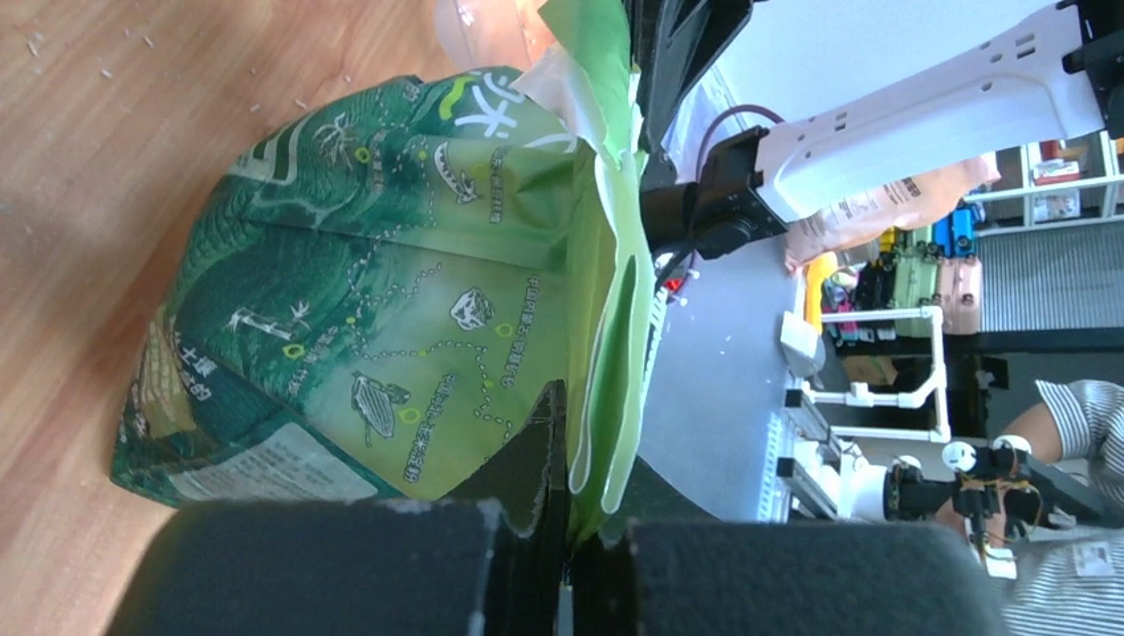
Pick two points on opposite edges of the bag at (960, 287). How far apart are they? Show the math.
Real span ≈ 40.3 cm
Edge pixels: (960, 259), (960, 334)
Apparent span = 334 - 259 = 75 px
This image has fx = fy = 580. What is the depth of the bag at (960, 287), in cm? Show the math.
Depth = focal length · real span / apparent span = 580 · 40.3 / 75 = 311.7 cm
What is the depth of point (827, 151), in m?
0.402
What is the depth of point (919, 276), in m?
3.085
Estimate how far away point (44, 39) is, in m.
0.225
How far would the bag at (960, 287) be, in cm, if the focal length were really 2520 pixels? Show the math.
Depth = focal length · real span / apparent span = 2520 · 40.3 / 75 = 1354.1 cm
